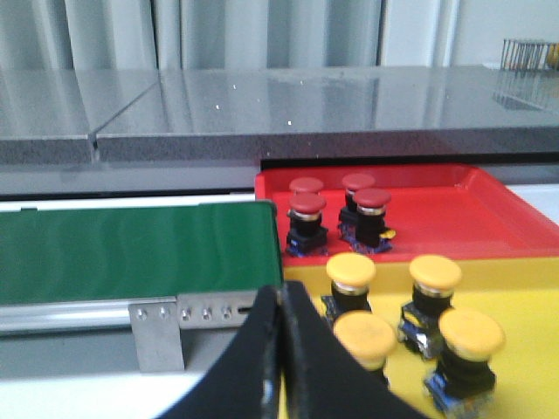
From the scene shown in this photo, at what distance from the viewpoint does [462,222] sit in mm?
540

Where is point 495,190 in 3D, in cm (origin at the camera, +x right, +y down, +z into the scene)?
(28.6, -1.1, 56.6)

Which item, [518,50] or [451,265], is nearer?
[451,265]

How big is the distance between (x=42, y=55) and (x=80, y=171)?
2.517 feet

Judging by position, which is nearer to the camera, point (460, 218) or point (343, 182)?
point (343, 182)

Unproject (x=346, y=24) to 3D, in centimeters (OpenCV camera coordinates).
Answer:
(19.5, -49.0, 121.4)

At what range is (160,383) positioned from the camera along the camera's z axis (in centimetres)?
32.3

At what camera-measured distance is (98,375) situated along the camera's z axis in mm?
330

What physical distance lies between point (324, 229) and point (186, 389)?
0.204m

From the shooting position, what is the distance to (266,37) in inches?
47.38

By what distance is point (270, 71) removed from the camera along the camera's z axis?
109.1cm

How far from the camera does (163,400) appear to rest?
12.20 inches

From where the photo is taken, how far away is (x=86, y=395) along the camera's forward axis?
0.314m

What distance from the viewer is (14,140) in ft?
1.861

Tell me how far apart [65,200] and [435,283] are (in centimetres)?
53.0

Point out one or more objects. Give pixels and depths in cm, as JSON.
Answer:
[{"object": "yellow tray", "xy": [523, 289], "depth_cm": 41.4}, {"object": "red tray", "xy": [445, 218], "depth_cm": 54.7}]

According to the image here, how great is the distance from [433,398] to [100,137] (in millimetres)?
493

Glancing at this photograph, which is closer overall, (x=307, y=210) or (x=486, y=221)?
(x=307, y=210)
